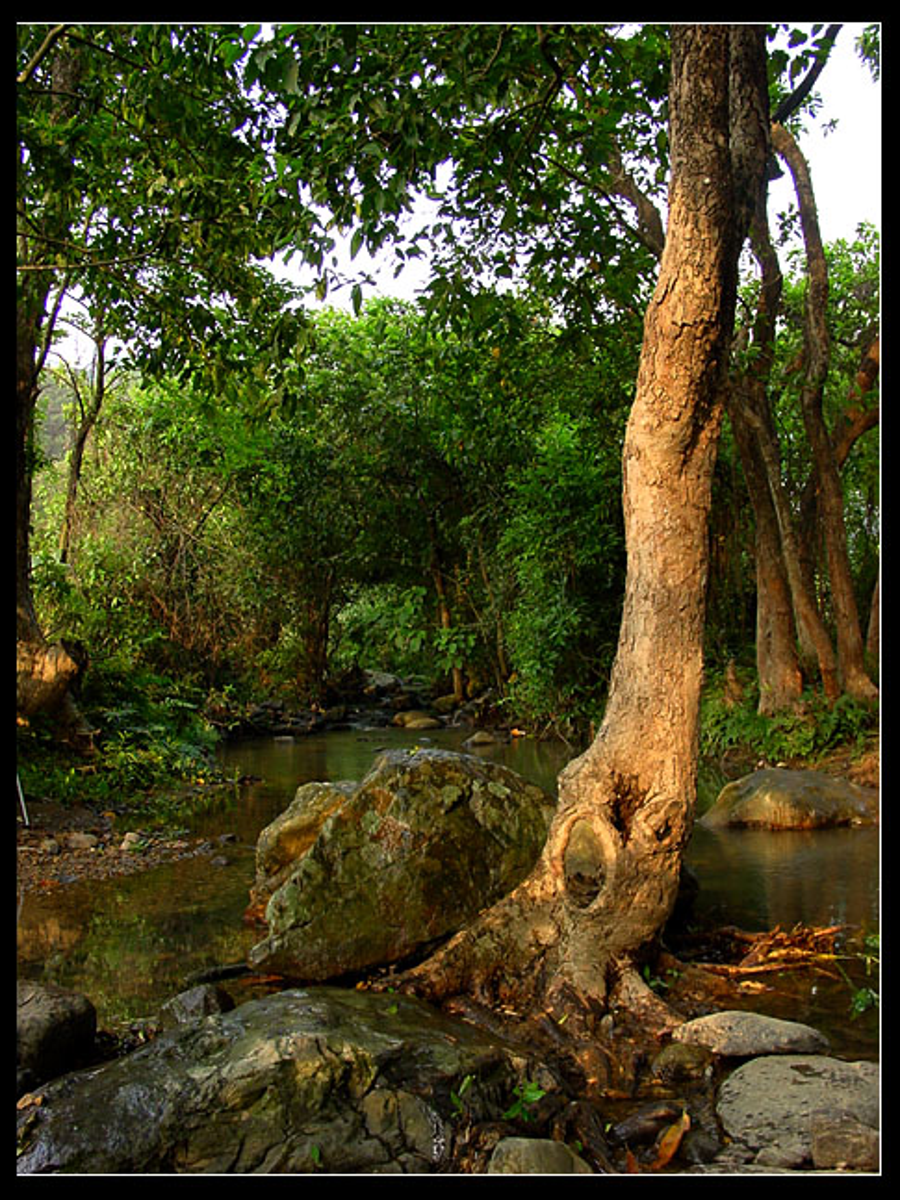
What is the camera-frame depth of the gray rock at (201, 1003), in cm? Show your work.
Edges: (157, 1022), (232, 997)
Physical span parallel to the image plane ~ 35.3 cm
Apparent span = sqrt((232 - 157)**2 + (1022 - 997)**2) = 79 px
Focal length ~ 1020 px
Depth = focal length * physical span / apparent span = 1020 * 35.3 / 79 = 455.8 cm
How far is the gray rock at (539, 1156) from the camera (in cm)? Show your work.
Edges: (486, 1168), (592, 1170)
Physical span parallel to the image plane ~ 32.4 cm
Apparent span = sqrt((592 - 486)**2 + (1170 - 1168)**2) = 106 px
Depth = focal length * physical span / apparent span = 1020 * 32.4 / 106 = 311.8 cm
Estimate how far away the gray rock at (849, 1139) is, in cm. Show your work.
Edges: (809, 1143), (879, 1143)
Physical span parallel to the image plane ~ 21.5 cm
Apparent span = 879 - 809 = 70 px
Depth = focal length * physical span / apparent span = 1020 * 21.5 / 70 = 313.3 cm
